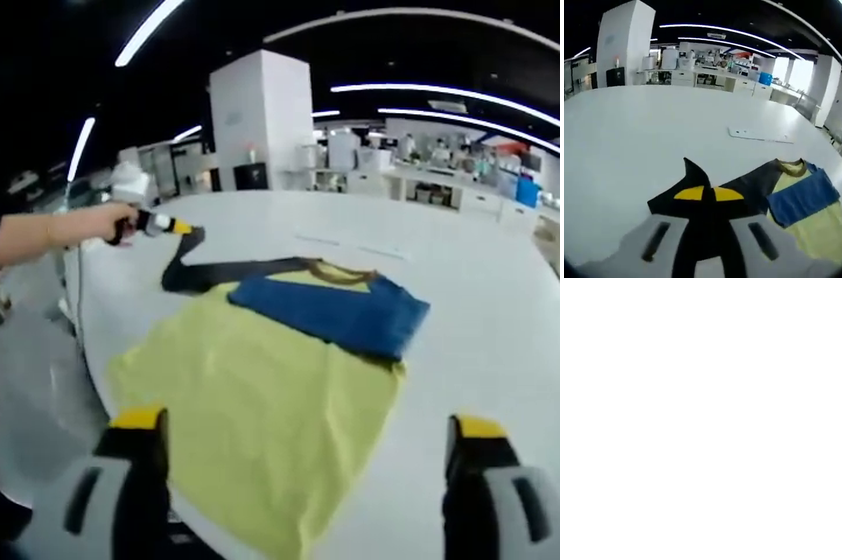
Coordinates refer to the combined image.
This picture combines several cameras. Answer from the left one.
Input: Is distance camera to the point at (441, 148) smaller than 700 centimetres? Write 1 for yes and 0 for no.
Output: 1
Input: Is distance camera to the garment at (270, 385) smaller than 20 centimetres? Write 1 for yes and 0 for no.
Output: 0
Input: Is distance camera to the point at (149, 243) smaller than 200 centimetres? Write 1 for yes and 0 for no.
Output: 1
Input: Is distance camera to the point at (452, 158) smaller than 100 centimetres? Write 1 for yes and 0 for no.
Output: 0
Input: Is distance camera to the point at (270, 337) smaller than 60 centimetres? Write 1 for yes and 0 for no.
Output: 1
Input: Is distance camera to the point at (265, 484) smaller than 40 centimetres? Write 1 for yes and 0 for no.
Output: 1
